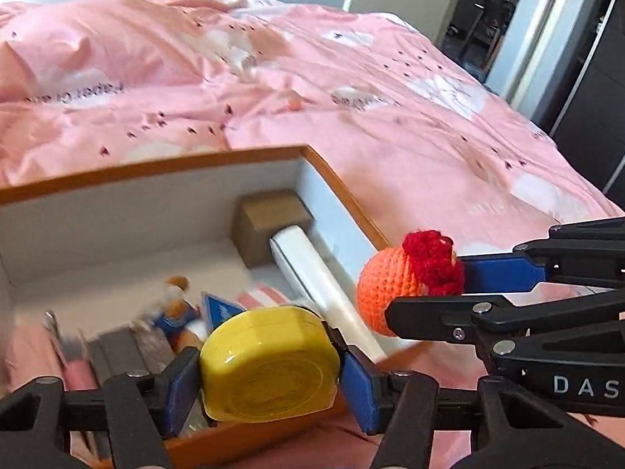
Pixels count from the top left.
1. Which of the yellow tape measure at (x=269, y=367) or the long white packet at (x=316, y=274) could a straight wire from the camera reach using the shorter length? Answer in JSON.
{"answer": "the yellow tape measure"}
2. After spinning the image a full circle, would the open cardboard box at (x=140, y=174) lie right or left of centre? Answer in JSON.
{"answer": "left"}
